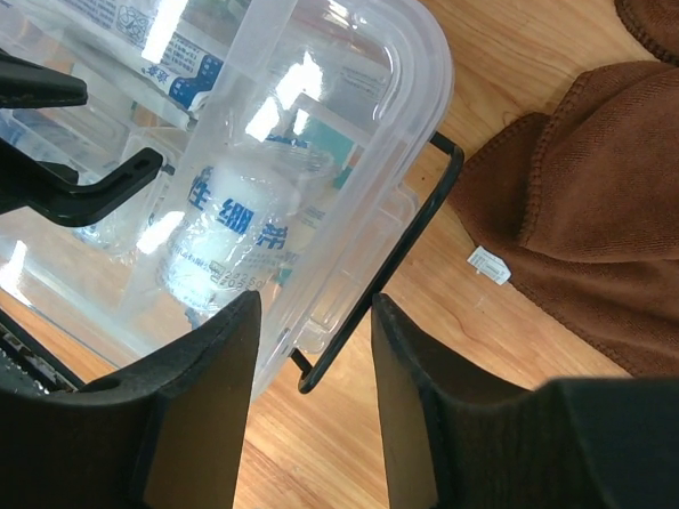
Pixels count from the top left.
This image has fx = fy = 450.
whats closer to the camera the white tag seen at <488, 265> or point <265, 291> Point <265, 291>.
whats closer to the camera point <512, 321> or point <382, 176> Point <382, 176>.
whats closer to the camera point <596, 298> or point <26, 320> Point <596, 298>.
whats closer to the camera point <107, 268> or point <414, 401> Point <414, 401>.
